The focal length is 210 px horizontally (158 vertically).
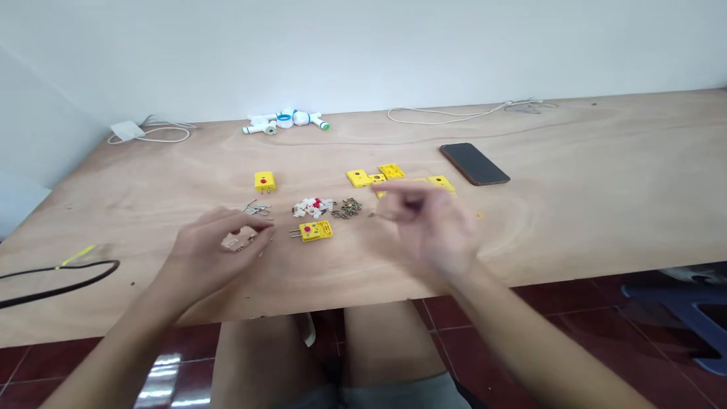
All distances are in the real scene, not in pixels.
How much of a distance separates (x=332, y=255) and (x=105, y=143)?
2.096 feet

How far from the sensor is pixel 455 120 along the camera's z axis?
0.610m

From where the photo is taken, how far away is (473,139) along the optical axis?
1.798 ft

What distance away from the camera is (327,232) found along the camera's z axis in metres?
0.321

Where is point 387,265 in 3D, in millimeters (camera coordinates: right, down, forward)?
(31, 114, 310)

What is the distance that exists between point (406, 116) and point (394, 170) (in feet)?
0.944

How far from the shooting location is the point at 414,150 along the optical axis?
49.5 centimetres

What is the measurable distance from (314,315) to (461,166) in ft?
3.166

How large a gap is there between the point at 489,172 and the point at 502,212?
11.4 centimetres

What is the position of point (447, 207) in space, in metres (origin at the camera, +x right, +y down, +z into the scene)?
(0.064, 0.003, 0.181)

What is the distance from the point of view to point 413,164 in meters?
0.460

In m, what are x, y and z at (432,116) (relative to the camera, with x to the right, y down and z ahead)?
(0.184, -0.322, 0.614)

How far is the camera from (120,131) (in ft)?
1.272

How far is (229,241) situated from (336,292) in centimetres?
18.5

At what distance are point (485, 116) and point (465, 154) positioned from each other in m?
0.253

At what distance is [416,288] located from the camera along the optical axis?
0.960ft

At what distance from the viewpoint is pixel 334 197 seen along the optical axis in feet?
1.230

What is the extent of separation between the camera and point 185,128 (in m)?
0.444
